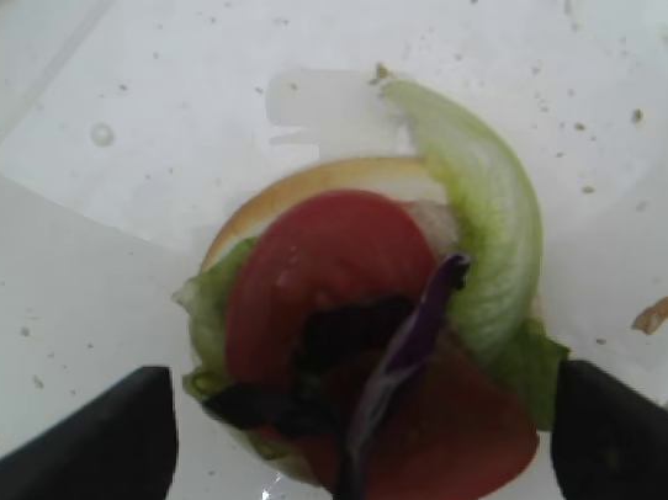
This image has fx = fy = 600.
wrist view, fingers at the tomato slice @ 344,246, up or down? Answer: Up.
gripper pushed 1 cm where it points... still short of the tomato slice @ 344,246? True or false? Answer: True.
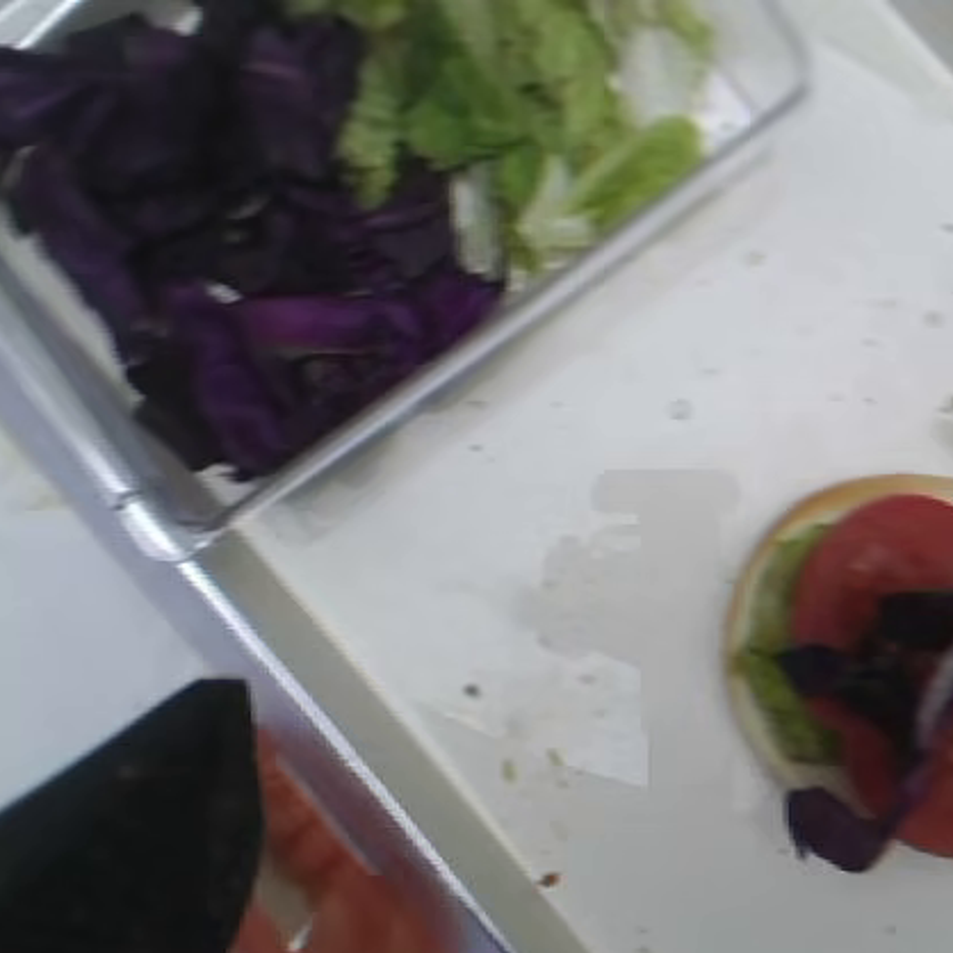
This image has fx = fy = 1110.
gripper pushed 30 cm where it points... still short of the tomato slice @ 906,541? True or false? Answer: False.
